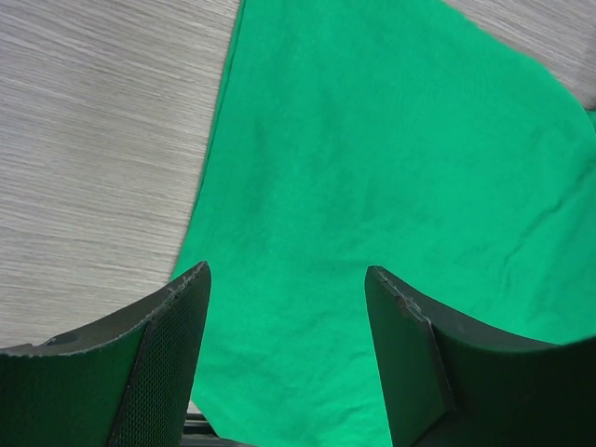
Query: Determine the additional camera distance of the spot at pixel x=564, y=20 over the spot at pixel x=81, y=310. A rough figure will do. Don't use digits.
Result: three inches
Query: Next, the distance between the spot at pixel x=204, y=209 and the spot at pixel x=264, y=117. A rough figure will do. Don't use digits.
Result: three inches
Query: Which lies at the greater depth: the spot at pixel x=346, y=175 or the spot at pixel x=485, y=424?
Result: the spot at pixel x=346, y=175
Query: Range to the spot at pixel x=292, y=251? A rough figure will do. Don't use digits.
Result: twelve inches
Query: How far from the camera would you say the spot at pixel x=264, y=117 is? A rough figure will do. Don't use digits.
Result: eleven inches
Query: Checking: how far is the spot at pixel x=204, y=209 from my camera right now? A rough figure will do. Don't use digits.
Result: eleven inches
